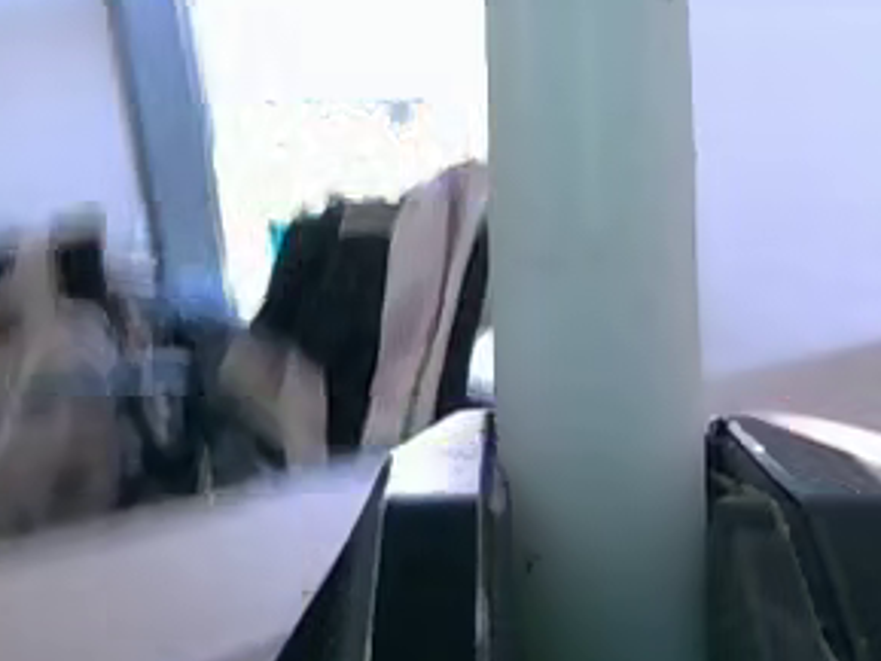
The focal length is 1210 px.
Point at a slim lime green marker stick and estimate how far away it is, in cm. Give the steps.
Pixel: (595, 284)
Opposite edges: (499, 390), (700, 383)
Span in the image = sqrt((700 - 499)**2 + (390 - 383)**2) = 201 px
Physical span ~ 1.4 cm
Distance from the camera = focal length * physical span / span in the image = 1210 * 1.4 / 201 = 8.4 cm
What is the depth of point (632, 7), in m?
0.083
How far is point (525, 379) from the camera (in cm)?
8.4
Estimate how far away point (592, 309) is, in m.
0.082
